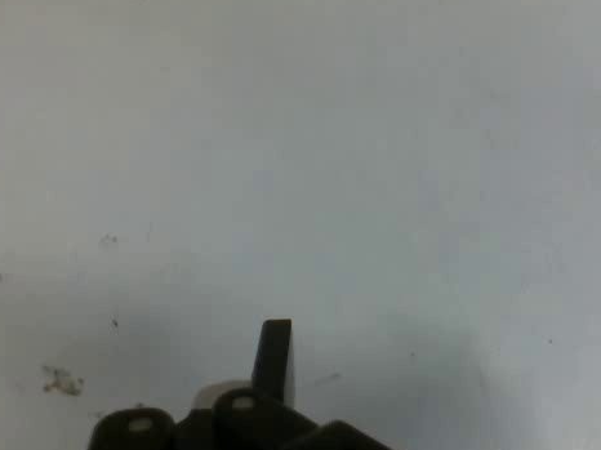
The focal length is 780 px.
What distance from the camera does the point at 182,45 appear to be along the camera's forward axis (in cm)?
30.7

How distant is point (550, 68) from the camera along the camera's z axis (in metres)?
0.305

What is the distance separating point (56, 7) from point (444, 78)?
0.152 meters

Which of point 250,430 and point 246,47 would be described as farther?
point 246,47

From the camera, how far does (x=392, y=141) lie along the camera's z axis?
0.304 meters

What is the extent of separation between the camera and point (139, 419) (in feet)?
0.429

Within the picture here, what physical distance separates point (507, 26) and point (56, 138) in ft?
0.589

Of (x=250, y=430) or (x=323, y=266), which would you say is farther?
(x=323, y=266)

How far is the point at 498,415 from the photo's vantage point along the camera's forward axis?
29.3cm

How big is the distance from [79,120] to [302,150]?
0.086 m

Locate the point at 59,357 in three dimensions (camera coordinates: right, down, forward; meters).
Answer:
(-0.090, 0.050, 0.299)

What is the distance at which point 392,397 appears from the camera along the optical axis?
295 mm

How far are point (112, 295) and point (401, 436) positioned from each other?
12.2cm

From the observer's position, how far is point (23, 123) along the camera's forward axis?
12.01 inches

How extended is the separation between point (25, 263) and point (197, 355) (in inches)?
2.90

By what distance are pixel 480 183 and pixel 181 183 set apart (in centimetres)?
11.6

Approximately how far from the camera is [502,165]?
0.303 m

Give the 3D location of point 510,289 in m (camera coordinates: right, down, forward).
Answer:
(0.081, 0.025, 0.298)

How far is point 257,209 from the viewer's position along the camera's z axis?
0.302 m

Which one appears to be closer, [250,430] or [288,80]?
[250,430]

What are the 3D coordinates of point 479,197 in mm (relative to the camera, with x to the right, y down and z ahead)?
(70, -11, 302)
